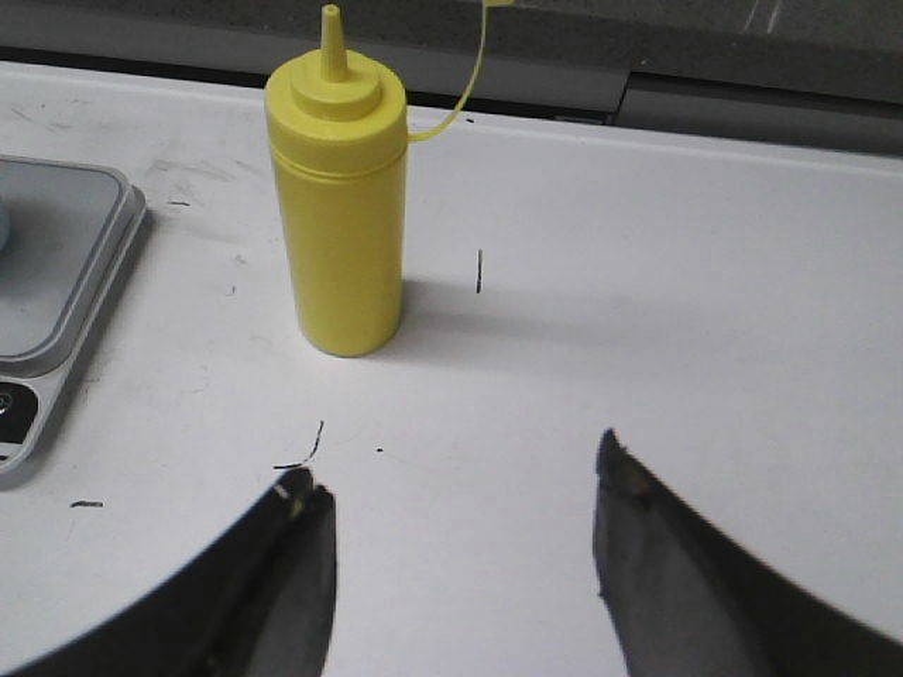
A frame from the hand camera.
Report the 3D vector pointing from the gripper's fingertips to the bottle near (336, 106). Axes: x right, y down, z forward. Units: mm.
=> (-48, -120, 167)
